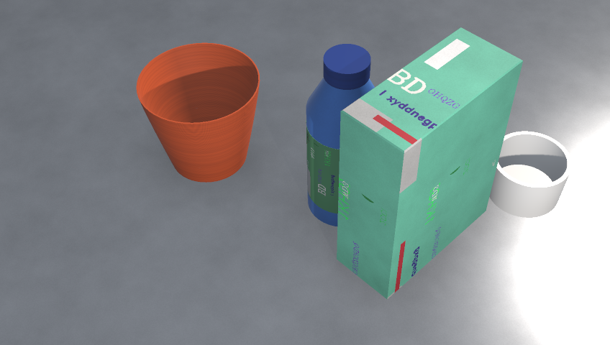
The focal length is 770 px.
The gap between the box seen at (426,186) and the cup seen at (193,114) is 100 mm.
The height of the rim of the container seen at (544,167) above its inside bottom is 32 mm.
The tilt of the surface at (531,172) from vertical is 90°.
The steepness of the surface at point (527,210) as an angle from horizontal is 87°.
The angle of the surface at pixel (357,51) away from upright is 90°.
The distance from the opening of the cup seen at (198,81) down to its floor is 75 mm.
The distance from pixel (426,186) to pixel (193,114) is 237 mm.
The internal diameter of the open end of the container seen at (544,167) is 51 mm.
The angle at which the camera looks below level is 47°.
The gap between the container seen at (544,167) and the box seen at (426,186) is 9 mm.
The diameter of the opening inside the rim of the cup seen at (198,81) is 88 mm.
